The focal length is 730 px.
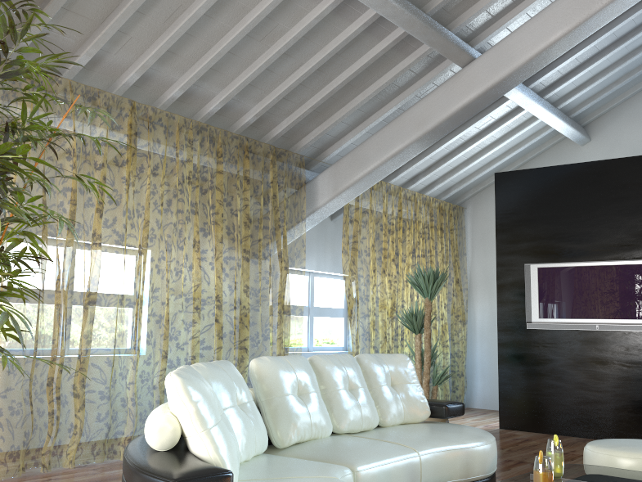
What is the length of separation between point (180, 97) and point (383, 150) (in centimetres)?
196

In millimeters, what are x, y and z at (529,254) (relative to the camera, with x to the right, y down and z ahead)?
(2086, 137, 7365)

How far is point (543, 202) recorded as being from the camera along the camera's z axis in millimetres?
7334

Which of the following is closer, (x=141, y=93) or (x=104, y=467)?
(x=104, y=467)

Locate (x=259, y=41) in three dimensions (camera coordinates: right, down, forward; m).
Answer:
(-0.46, -1.50, 5.39)

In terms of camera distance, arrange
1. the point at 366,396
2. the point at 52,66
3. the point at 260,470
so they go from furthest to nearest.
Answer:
the point at 366,396
the point at 52,66
the point at 260,470

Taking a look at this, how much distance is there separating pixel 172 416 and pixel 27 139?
1.41m

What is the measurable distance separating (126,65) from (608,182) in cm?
458

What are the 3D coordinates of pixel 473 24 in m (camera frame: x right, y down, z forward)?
(1.31, -1.85, 6.20)

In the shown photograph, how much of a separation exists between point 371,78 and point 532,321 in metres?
2.87

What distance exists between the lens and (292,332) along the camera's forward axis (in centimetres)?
1198

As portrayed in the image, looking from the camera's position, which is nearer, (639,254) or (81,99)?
(639,254)

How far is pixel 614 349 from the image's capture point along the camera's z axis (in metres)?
6.80

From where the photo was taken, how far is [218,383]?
10.0 ft

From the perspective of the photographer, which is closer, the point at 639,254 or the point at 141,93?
the point at 141,93

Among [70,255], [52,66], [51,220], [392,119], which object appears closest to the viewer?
[52,66]

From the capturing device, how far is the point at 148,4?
184 inches

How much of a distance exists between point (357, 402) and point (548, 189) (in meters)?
4.18

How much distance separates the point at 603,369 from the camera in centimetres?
684

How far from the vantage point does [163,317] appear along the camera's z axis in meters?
9.74

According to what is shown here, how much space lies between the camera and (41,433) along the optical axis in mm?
8724

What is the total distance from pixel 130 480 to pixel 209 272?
27.2ft

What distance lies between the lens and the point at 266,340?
11.3 m
